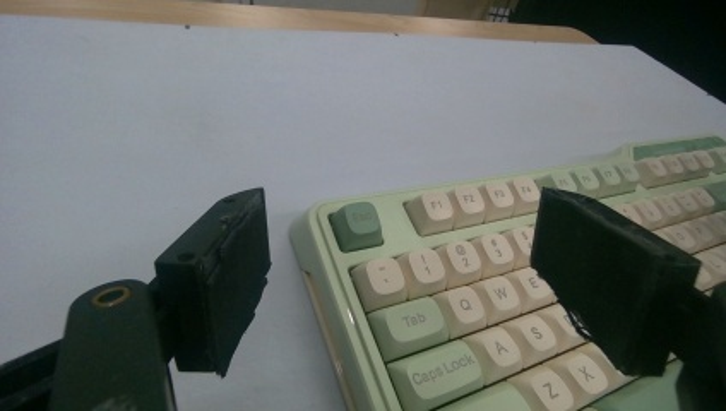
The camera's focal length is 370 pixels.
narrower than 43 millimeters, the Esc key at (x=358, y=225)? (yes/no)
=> yes
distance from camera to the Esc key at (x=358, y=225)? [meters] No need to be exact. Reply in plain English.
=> The Esc key at (x=358, y=225) appears at a camera distance of 0.15 meters.
